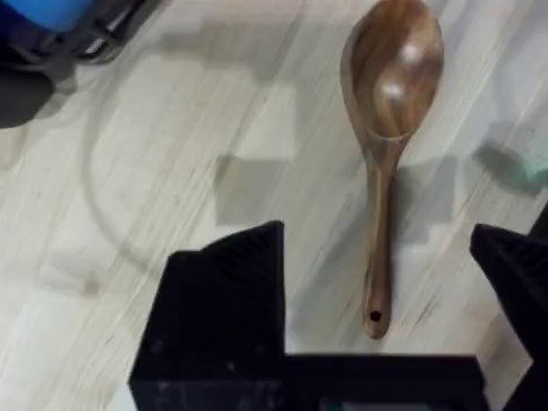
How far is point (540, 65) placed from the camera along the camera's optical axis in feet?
1.04

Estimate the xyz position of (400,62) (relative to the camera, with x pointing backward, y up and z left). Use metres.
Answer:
(-0.280, 0.097, -0.085)

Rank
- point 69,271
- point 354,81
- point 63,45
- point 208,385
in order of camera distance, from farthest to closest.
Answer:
point 69,271 → point 354,81 → point 63,45 → point 208,385

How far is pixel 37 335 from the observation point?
12.85 inches

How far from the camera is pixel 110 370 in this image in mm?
334

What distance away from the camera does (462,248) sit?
33.5 cm

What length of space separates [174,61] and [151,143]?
0.201ft

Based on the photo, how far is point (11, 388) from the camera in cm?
33.2

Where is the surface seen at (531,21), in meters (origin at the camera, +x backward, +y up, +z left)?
(-0.311, 0.140, -0.195)

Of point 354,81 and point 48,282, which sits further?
point 48,282

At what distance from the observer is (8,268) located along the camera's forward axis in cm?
31.8

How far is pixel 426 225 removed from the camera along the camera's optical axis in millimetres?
330

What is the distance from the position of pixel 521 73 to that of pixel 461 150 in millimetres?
73

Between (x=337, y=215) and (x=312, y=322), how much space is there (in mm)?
91

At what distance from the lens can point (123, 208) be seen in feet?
1.03

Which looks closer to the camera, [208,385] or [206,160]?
[208,385]

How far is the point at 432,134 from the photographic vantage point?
0.32 metres

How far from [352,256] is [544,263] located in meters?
0.17

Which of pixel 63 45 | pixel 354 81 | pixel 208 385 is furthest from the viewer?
pixel 354 81

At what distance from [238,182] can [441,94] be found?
0.17 meters

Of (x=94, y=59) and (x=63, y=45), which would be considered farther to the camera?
(x=94, y=59)

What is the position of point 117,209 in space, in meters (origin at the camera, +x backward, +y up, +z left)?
(-0.315, -0.003, 0.117)

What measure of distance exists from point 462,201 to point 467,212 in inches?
0.41
